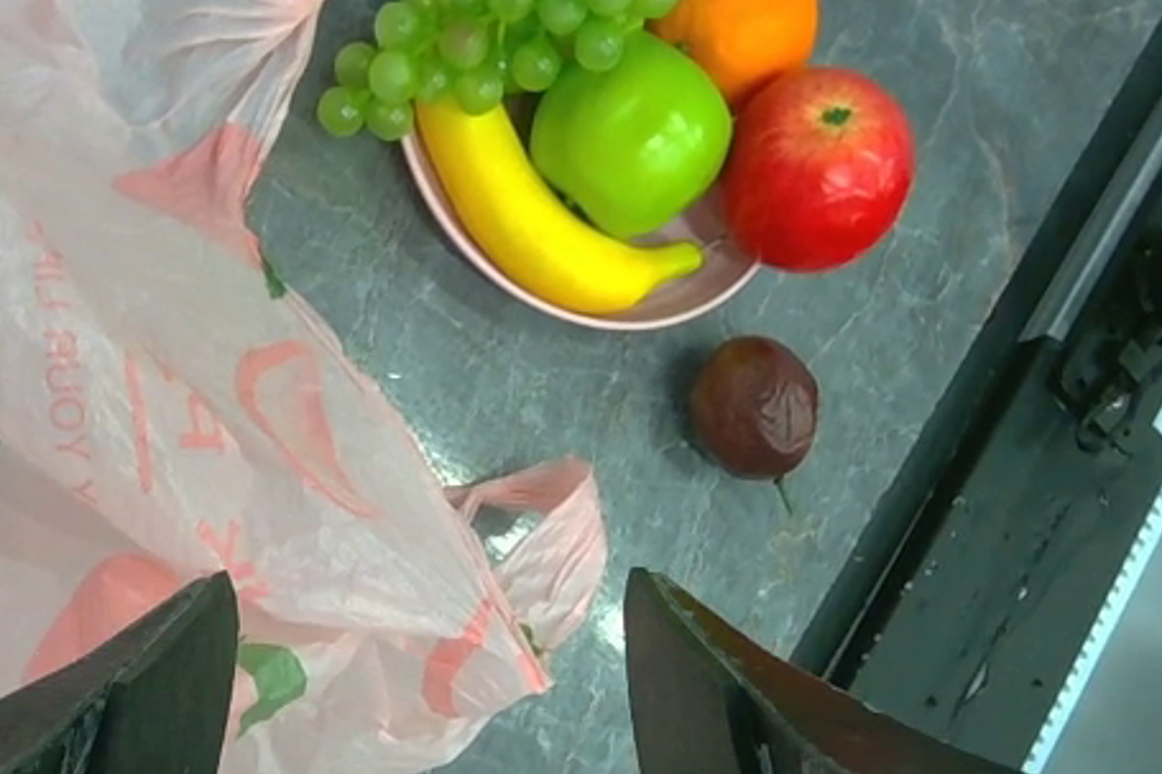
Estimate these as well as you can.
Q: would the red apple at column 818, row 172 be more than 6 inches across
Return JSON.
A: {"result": false}
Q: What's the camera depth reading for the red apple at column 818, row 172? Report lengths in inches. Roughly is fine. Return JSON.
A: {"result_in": 15}
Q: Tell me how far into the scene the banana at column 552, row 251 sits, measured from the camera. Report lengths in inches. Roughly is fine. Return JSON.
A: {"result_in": 16}
